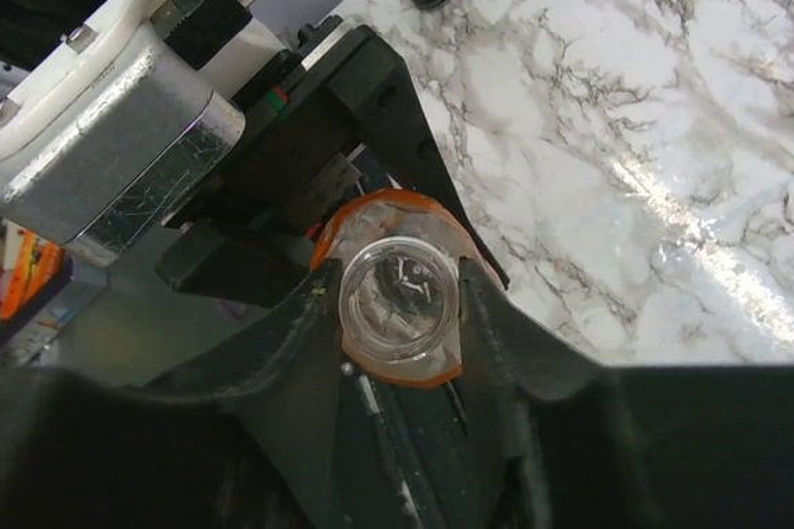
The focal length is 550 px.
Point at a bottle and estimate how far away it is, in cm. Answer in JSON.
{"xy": [401, 346], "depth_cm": 15.2}
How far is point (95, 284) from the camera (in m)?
0.730
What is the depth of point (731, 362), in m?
0.349
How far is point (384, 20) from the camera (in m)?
0.651
